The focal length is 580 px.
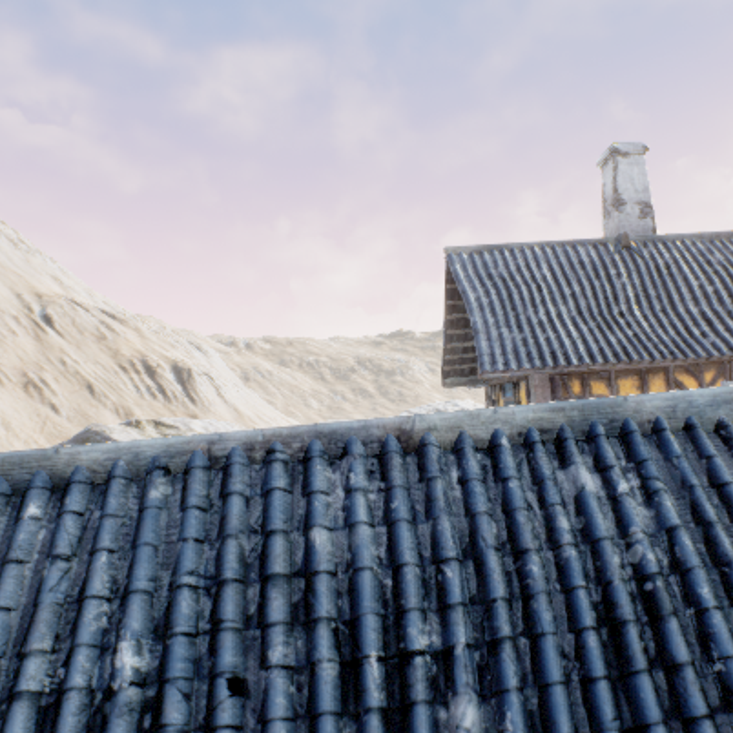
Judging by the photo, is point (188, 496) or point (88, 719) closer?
point (88, 719)

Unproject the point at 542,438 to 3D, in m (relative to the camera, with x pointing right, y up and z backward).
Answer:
(0.95, -0.39, -3.02)

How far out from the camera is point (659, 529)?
8.61ft

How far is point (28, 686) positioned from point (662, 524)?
276cm

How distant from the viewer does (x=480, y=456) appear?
297 cm

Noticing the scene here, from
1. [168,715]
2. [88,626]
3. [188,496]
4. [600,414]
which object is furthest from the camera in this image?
[600,414]

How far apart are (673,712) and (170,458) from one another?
2.53 metres

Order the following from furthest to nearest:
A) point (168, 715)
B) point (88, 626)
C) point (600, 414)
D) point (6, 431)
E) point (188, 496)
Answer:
1. point (6, 431)
2. point (600, 414)
3. point (188, 496)
4. point (88, 626)
5. point (168, 715)

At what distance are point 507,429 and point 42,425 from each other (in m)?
57.1

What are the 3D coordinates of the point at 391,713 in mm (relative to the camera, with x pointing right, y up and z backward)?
(105, -1376, -2233)

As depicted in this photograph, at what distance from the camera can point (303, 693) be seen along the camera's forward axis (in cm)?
229

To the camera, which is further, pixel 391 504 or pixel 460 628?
pixel 391 504

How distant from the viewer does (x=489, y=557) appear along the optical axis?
8.40 ft

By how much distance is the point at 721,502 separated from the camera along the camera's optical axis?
2703mm

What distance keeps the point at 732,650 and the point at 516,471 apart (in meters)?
1.19

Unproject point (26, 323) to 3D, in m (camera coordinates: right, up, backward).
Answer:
(-35.15, 4.16, -65.94)

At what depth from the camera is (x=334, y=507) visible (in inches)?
111

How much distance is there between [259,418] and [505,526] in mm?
69931

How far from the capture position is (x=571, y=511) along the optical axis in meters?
2.73

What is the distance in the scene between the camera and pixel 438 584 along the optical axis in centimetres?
253

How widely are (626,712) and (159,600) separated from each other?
200 cm

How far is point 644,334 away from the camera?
1124 centimetres

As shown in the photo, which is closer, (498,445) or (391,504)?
(391,504)
